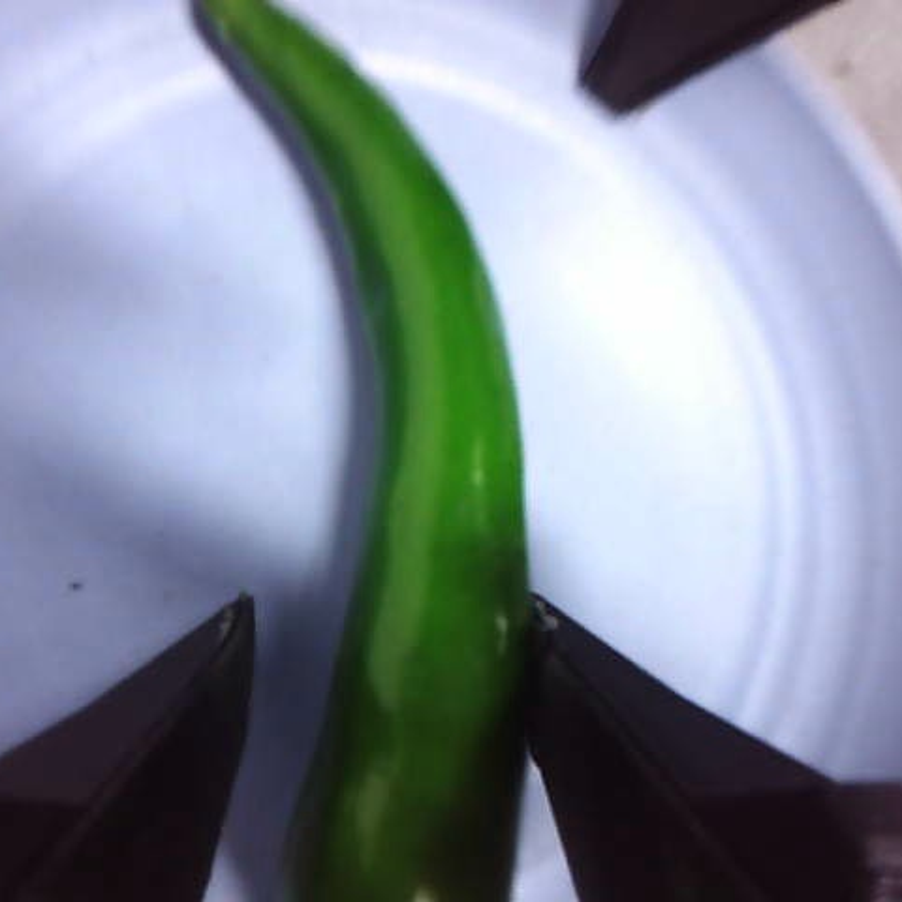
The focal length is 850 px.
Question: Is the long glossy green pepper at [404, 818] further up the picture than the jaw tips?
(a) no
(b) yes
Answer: (a) no

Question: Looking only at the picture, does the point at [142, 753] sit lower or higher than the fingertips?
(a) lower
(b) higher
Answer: (a) lower

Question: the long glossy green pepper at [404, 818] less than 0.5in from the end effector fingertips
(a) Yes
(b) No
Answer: (b) No

